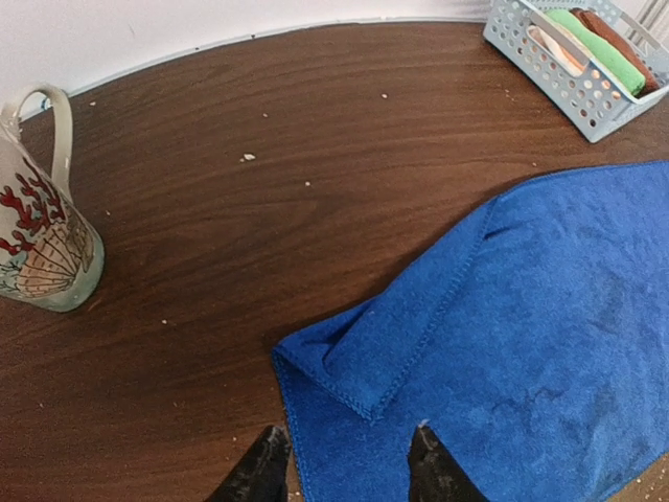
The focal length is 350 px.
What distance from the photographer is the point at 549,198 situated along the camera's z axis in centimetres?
27.3

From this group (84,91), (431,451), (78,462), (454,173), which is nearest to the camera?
(431,451)

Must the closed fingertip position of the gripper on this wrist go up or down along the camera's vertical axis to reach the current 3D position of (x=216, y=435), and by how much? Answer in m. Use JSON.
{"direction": "down", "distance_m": 0.056}

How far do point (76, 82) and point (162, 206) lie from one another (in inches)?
10.44

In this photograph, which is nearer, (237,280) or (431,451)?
(431,451)

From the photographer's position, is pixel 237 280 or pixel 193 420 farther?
pixel 237 280

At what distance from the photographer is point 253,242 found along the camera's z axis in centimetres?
24.1

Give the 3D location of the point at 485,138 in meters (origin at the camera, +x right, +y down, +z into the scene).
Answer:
(0.131, -0.113, 0.292)

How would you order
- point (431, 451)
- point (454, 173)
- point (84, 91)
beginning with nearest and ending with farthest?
point (431, 451) < point (454, 173) < point (84, 91)

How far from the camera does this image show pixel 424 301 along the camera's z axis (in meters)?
0.226

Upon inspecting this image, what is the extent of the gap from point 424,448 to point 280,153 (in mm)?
245

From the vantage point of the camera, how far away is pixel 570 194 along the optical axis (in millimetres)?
277

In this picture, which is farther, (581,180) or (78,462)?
(581,180)

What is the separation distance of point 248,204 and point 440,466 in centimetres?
22.4

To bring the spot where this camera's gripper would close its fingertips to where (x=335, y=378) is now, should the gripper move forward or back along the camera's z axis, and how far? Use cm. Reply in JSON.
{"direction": "forward", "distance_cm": 10.7}

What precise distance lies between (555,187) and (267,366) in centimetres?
28.5

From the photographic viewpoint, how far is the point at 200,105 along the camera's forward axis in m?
0.288

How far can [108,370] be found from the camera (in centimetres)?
20.0

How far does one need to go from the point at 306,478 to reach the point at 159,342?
0.130m

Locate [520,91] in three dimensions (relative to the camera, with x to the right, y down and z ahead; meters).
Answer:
(0.196, -0.188, 0.326)

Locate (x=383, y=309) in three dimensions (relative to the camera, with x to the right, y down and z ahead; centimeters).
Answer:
(2.5, 3.0, 21.8)

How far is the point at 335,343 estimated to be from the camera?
21.4 cm

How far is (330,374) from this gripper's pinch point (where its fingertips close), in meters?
0.108

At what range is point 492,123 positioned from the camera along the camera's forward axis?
0.301m

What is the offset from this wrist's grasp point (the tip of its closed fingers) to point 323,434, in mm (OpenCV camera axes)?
(-13, 52, 104)

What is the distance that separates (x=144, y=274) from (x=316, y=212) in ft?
0.440

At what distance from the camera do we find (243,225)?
24.5 cm
